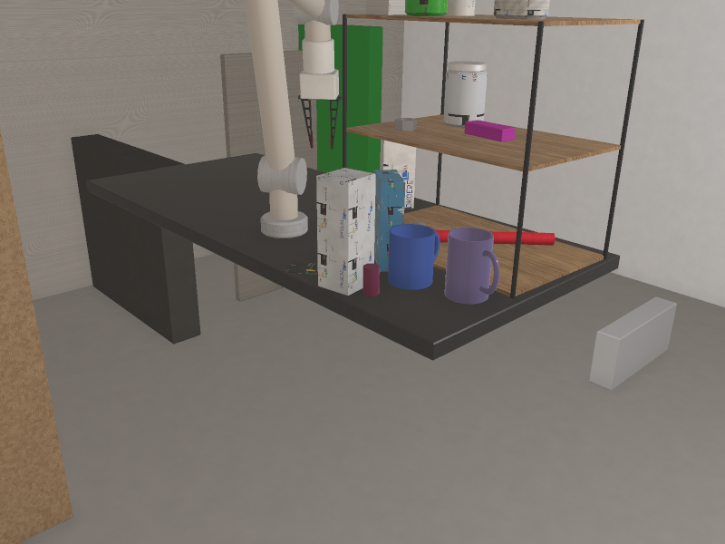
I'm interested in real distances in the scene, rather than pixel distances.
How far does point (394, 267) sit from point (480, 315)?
179 mm

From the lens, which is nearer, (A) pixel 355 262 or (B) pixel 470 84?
(A) pixel 355 262

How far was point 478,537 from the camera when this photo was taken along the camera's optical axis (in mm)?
1871

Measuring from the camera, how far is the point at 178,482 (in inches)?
81.37

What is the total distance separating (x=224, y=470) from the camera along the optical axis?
2125 millimetres

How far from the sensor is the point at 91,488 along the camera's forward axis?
203.9 cm

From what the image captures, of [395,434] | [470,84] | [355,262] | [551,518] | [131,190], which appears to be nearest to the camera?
[355,262]

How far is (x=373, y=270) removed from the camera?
1128mm

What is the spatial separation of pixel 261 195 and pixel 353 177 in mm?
671

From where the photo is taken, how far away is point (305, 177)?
1.435 meters

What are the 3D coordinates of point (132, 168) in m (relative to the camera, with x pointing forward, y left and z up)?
(2.745, 0.935, 0.422)

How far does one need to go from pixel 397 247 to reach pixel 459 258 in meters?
0.115

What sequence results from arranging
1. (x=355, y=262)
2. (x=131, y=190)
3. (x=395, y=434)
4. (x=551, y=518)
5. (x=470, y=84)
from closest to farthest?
(x=355, y=262)
(x=470, y=84)
(x=131, y=190)
(x=551, y=518)
(x=395, y=434)

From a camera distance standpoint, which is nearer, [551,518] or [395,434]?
[551,518]

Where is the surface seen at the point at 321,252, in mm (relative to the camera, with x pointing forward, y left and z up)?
(1156, 71, 33)

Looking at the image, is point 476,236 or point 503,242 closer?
point 476,236

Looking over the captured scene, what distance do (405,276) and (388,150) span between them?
0.514 meters

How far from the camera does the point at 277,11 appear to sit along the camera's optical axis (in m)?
1.216

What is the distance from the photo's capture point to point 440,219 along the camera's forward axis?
5.018 ft

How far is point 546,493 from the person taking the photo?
80.32 inches

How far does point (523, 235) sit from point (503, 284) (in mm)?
217

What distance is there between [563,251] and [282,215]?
0.579 metres

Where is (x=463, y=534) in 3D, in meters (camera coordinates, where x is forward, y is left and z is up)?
(1.880, -0.282, -0.731)
